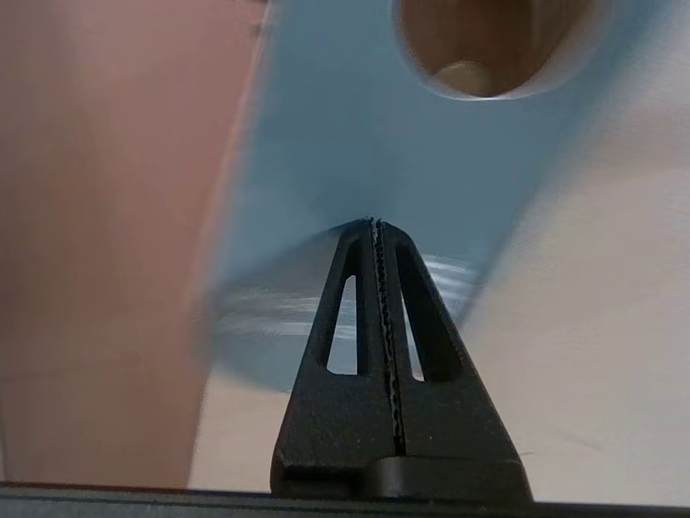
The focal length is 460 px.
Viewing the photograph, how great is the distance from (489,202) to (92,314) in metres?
0.399

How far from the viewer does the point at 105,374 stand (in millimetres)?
452

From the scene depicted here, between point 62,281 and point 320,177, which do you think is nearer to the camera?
point 320,177

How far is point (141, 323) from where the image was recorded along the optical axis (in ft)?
1.309

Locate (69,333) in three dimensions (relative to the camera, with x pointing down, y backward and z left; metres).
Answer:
(0.074, -0.445, 0.275)

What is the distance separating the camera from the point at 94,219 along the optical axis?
365 mm

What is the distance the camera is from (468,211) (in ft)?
0.484

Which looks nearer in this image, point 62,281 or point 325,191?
point 325,191

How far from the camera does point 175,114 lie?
0.979 ft

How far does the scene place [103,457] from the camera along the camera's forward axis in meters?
0.522

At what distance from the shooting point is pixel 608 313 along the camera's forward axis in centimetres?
16.8

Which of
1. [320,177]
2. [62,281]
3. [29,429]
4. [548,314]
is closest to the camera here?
[320,177]

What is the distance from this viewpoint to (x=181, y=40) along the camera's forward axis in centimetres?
27.5

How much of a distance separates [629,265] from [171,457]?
0.464 meters

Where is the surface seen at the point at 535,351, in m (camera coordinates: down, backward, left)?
(0.036, -0.184, -0.075)

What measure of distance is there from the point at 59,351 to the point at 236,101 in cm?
35.4

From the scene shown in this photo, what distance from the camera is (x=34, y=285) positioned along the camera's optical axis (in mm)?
432

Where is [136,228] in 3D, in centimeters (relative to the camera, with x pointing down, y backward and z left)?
(-2.4, -35.4, 16.3)

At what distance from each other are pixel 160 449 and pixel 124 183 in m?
0.287

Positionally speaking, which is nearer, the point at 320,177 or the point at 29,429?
the point at 320,177

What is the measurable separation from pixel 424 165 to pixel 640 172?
0.070 metres

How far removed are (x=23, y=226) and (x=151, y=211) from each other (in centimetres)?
15.6

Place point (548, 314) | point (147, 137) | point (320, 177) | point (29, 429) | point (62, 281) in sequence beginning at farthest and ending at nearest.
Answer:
point (29, 429) > point (62, 281) > point (147, 137) > point (548, 314) > point (320, 177)
